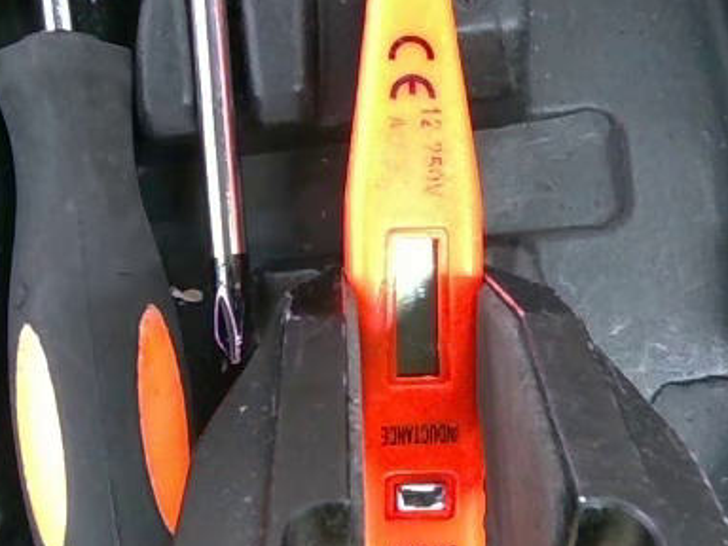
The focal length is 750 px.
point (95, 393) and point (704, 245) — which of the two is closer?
point (95, 393)

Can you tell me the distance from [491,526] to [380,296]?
30mm

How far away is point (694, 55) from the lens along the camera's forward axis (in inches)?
4.67

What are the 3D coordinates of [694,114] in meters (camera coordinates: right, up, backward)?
(0.052, 0.025, -0.119)

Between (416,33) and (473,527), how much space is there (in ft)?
0.202

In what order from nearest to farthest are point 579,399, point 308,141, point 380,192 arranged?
point 579,399 → point 380,192 → point 308,141

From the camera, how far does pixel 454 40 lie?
0.298 ft

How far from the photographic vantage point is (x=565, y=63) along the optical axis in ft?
0.390

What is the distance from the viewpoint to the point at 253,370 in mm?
78

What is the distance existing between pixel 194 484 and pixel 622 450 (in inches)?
1.44

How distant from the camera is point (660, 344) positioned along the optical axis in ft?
0.391

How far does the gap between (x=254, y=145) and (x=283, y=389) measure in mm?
52

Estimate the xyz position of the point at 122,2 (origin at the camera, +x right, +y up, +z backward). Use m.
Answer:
(-0.036, 0.040, -0.110)

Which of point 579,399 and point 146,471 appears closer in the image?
point 579,399

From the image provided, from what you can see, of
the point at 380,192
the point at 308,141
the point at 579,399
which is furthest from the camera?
the point at 308,141

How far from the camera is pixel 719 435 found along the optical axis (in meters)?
0.117

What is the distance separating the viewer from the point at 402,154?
90mm

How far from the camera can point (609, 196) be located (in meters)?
0.119

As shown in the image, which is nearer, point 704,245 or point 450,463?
point 450,463

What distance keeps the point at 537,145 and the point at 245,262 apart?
0.164 ft

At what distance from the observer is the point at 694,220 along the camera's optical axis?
11.9cm

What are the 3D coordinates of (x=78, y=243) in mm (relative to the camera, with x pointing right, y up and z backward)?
(-38, 4, -100)

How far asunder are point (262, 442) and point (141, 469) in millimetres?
41
